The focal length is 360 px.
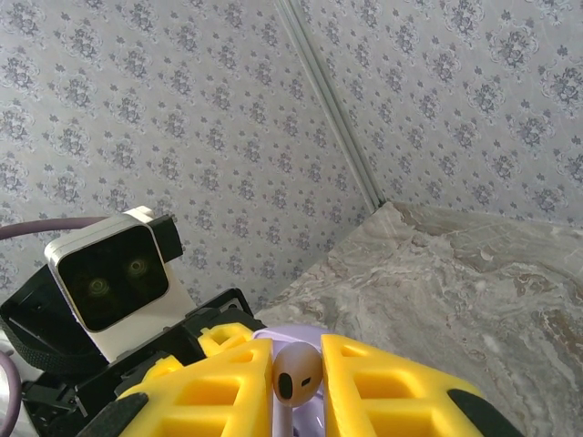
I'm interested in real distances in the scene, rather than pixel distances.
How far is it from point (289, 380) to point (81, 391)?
0.129 m

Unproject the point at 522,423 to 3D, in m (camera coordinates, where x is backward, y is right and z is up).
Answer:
(-0.380, 0.248, -0.221)

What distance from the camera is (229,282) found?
823mm

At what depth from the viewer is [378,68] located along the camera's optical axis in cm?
71.7

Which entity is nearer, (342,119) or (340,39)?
(340,39)

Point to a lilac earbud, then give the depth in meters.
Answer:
(297, 371), 0.081 meters

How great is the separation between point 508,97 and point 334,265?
0.457 m

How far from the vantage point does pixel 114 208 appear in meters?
0.685

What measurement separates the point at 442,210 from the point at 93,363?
73.2 centimetres

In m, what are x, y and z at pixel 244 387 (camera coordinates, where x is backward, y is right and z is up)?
(-0.066, -0.009, -0.031)

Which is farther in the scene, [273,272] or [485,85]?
[273,272]

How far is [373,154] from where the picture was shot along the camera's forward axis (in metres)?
0.896

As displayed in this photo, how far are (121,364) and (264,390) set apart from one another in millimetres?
125

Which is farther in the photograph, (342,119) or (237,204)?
(342,119)

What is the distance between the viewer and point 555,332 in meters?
0.442

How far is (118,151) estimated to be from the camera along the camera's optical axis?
0.676 m

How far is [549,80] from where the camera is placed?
0.489 m

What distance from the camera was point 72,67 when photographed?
624 millimetres
